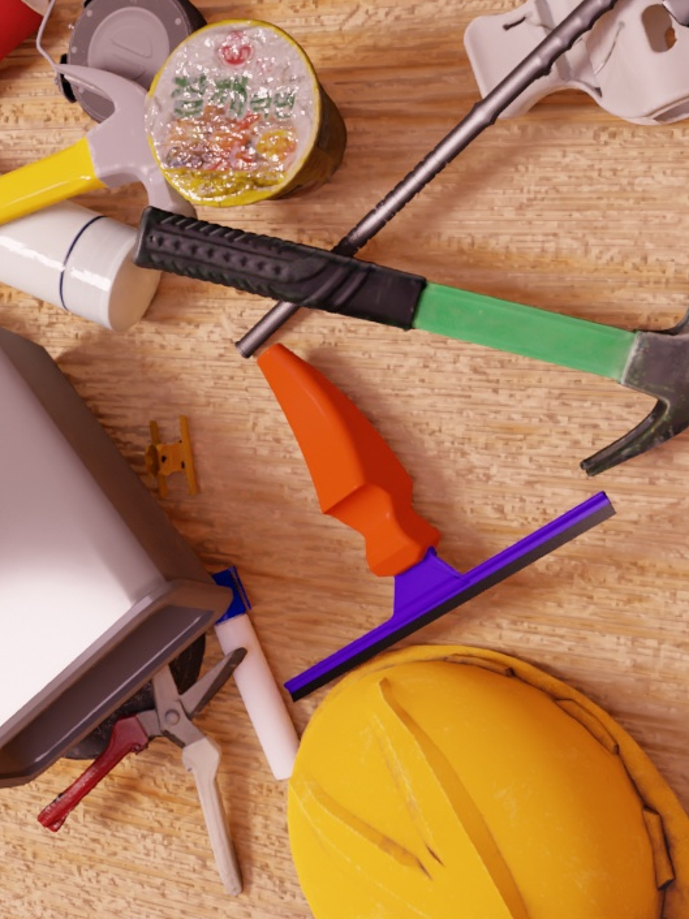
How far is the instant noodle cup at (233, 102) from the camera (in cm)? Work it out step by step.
Edge pixels: (145, 117), (342, 118)
Physical span ≈ 11.2 cm
Span in the image = √((342 − 145)² + (118 − 117)²) = 197 px
Focal length ≈ 1200 px
Distance from the camera = focal length × physical span ÷ span in the image = 1200 × 11.2 ÷ 197 = 68.2 cm
